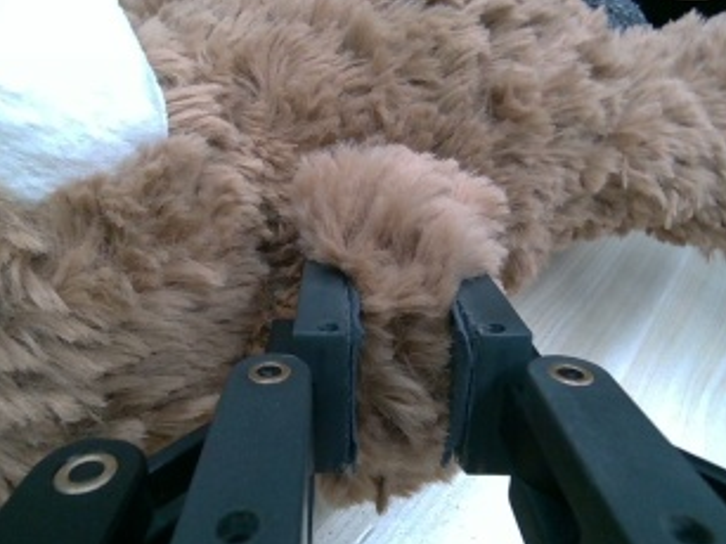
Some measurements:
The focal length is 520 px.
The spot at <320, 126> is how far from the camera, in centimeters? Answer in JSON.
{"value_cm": 10.9}
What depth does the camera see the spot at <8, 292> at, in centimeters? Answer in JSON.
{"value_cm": 7.8}
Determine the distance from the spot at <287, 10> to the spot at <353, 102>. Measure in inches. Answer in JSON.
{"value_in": 1.1}
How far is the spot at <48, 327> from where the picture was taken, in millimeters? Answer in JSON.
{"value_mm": 80}
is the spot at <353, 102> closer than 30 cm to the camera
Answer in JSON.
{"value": true}
